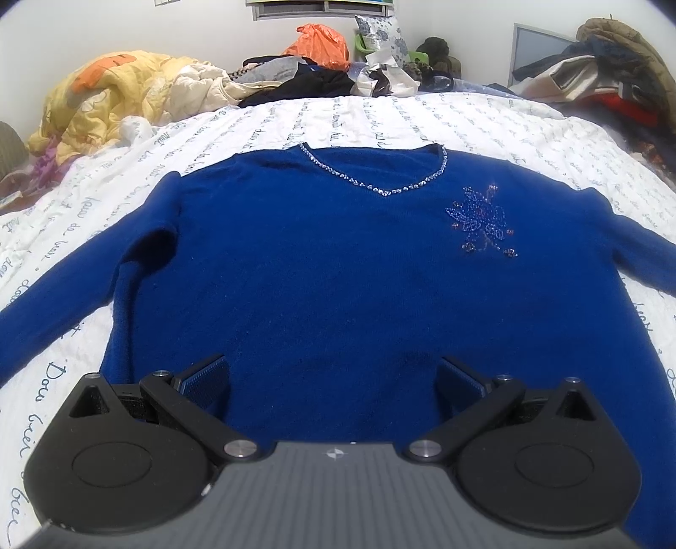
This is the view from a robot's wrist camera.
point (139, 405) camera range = 8.1 centimetres.
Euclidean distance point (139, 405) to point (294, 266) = 15.2 centimetres.
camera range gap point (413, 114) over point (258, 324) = 34.0 centimetres.
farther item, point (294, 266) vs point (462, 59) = Point (462, 59).
